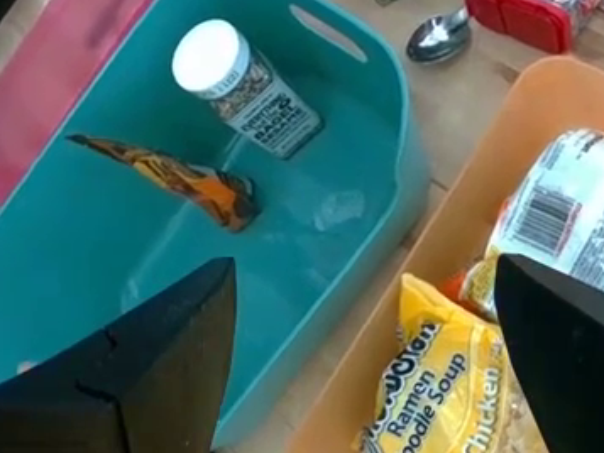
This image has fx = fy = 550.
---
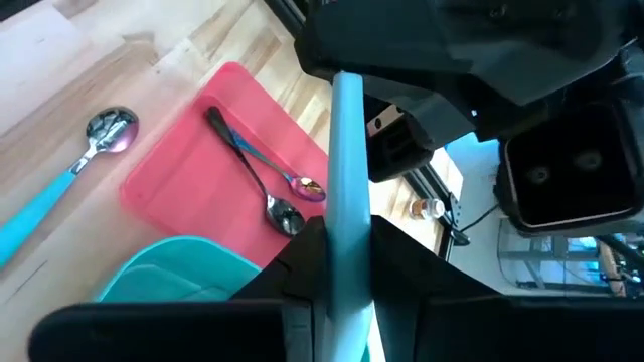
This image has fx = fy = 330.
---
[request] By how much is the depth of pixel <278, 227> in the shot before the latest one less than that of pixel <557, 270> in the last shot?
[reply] 2712 mm.
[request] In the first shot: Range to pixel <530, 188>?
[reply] 272 mm.
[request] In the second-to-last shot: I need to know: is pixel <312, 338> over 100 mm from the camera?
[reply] Yes.
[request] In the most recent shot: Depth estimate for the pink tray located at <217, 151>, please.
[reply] 392 mm.
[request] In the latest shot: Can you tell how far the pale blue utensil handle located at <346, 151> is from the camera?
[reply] 93 mm.
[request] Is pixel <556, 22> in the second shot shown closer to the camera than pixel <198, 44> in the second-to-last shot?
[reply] Yes.
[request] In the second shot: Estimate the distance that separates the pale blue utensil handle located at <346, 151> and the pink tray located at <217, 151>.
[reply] 327 mm.
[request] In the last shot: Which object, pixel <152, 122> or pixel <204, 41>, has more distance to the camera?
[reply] Pixel <204, 41>.
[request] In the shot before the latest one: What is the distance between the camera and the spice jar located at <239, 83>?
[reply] 306 mm.
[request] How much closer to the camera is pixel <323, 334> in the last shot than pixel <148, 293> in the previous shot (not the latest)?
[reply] 331 mm.
